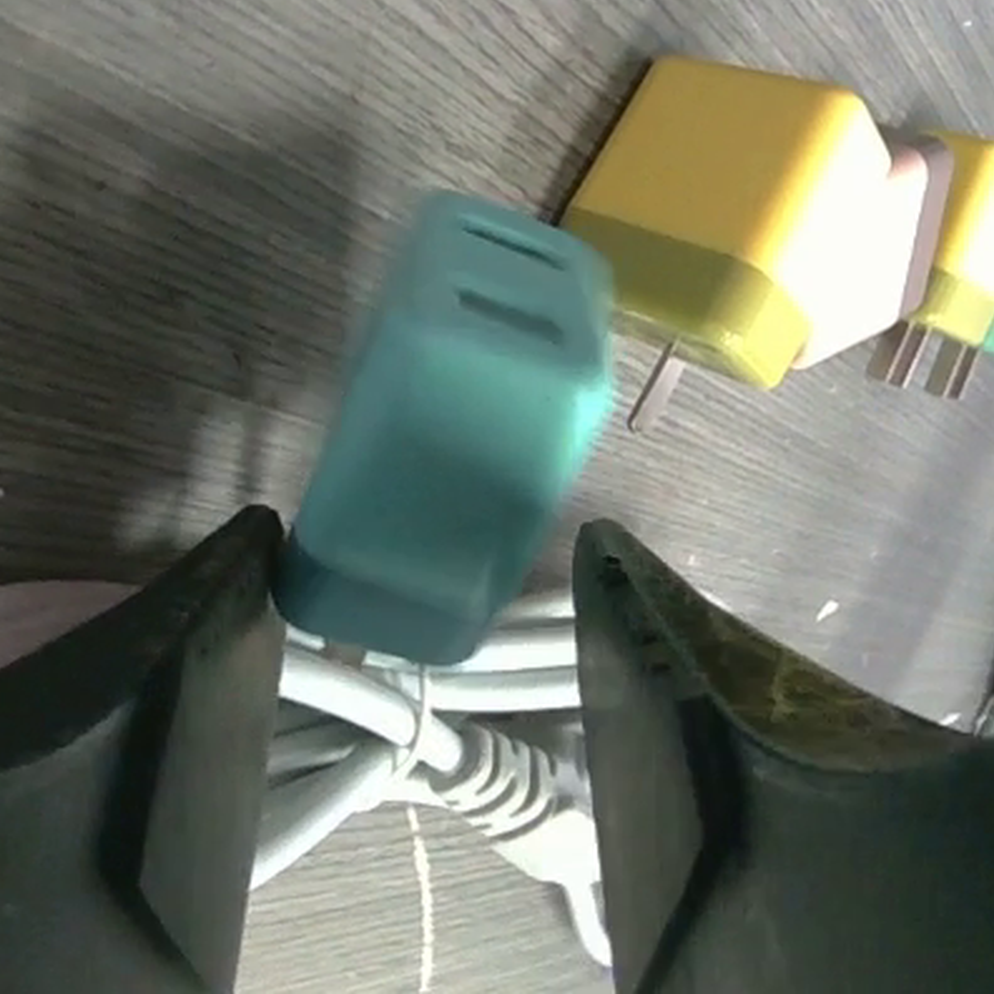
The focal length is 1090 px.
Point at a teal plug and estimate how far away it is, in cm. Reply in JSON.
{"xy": [475, 405], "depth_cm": 11.4}
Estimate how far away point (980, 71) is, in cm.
27.7
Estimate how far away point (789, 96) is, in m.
0.168
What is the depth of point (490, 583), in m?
0.125
